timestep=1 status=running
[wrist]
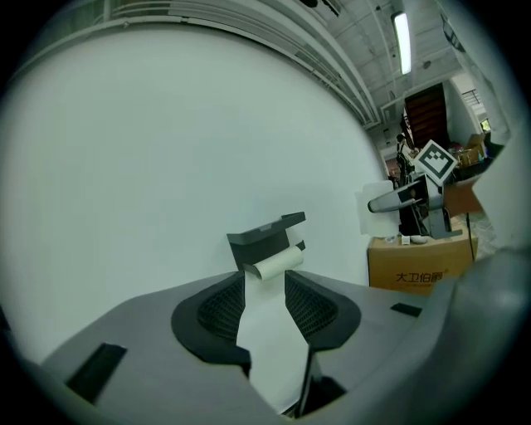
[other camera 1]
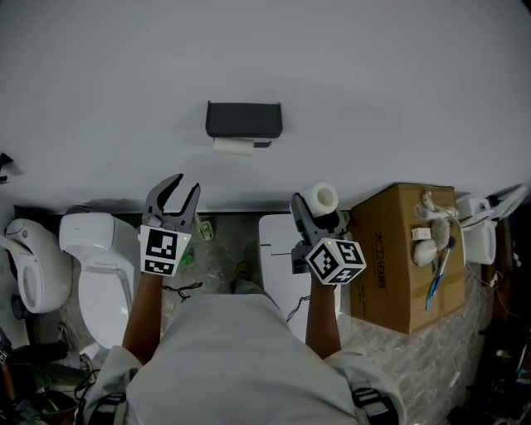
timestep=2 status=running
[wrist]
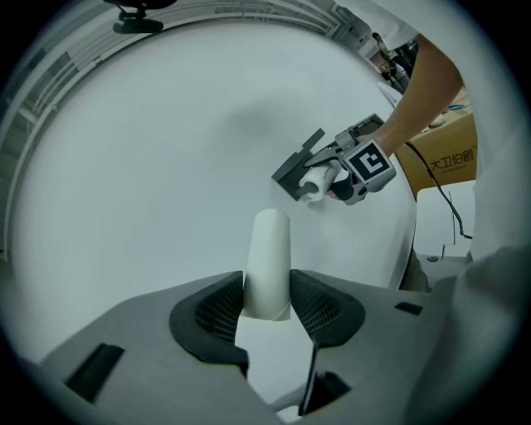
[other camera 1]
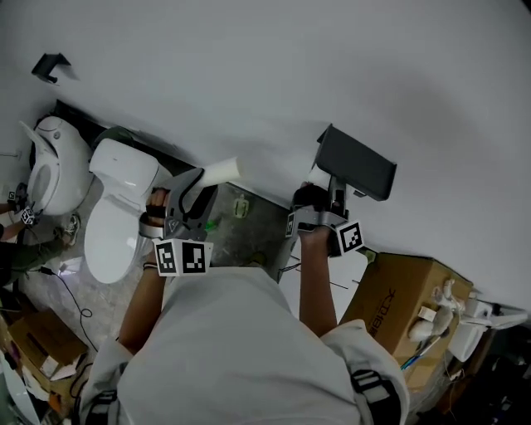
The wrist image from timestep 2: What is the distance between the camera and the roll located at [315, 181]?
23.4 cm.
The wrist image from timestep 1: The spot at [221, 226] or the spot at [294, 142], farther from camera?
The spot at [294, 142].
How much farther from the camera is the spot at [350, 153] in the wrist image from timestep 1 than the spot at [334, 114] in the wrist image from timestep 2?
53.0 cm.
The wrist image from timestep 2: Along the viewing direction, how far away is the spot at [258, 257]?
10.0 cm.
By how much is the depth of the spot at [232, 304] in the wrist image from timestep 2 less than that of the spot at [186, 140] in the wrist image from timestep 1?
20.7 cm.
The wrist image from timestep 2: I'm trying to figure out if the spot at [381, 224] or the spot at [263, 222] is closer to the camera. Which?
The spot at [263, 222].
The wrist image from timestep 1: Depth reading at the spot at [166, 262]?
21.7 cm.
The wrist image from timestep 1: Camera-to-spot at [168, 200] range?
24.3 cm.
